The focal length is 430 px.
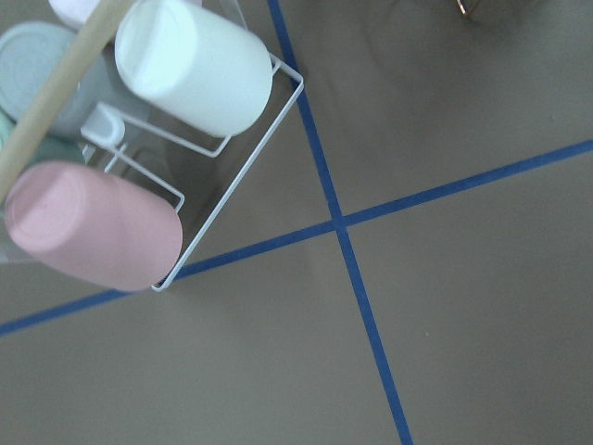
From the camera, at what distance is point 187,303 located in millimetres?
391

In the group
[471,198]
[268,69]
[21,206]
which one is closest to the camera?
[21,206]

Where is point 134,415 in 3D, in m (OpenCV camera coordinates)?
(-0.147, 0.173, 0.390)

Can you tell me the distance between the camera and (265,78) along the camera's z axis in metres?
0.29

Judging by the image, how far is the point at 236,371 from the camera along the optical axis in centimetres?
38.6

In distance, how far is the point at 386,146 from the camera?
38.4 cm

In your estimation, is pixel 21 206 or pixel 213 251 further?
pixel 213 251

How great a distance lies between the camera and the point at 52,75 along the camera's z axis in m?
0.23

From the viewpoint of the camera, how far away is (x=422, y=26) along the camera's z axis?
0.39 metres

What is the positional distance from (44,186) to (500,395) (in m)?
0.38

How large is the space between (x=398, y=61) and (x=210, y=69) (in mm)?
202

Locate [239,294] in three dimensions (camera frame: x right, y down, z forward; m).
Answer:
(-0.052, 0.062, 0.388)

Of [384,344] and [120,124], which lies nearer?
[120,124]

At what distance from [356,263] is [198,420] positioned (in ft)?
0.65

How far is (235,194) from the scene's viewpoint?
0.39 meters

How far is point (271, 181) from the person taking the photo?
38.9 centimetres

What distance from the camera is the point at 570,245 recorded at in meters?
0.37

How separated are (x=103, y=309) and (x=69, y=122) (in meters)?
0.20

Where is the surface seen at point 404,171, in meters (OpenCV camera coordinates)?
(0.095, -0.047, 0.383)

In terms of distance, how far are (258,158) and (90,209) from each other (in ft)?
0.58

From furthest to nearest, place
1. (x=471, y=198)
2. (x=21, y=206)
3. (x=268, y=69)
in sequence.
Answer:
(x=471, y=198), (x=268, y=69), (x=21, y=206)

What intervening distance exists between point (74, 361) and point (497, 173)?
0.42 metres

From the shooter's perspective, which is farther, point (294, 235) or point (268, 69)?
point (294, 235)
